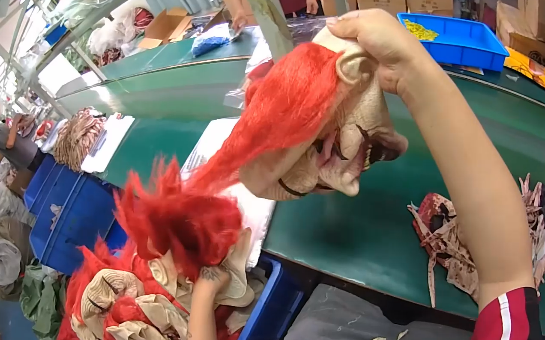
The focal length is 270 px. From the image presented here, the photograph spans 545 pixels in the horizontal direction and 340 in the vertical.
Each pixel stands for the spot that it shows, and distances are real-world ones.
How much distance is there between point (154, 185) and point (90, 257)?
38.3cm

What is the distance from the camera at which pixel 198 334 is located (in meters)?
0.433

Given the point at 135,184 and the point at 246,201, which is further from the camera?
the point at 246,201

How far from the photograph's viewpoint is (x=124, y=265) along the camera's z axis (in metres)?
0.621

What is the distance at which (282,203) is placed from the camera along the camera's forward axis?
0.643m

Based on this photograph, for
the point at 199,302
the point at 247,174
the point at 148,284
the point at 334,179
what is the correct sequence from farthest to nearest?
the point at 148,284
the point at 199,302
the point at 247,174
the point at 334,179

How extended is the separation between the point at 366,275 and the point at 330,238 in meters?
0.118

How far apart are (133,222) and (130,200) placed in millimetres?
42

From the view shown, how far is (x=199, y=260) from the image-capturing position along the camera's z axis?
1.754 ft

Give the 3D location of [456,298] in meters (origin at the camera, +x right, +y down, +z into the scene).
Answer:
(0.368, 0.239, 0.381)

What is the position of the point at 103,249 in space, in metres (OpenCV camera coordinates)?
(-0.524, 0.231, 0.666)

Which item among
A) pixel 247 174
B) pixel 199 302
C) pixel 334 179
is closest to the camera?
pixel 334 179

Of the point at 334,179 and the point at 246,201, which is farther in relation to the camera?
the point at 246,201

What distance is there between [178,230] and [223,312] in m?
0.281

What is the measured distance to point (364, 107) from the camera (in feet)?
0.884

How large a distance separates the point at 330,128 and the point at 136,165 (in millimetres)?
856

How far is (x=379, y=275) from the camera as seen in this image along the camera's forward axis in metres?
0.470

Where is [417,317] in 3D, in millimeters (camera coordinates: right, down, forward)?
(374, 360, 516)

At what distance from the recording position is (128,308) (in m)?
0.473

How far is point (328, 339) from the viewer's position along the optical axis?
46.1 cm

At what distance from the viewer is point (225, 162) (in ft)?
1.027

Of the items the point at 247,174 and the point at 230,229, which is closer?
the point at 247,174

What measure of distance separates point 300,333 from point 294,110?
46.8 centimetres
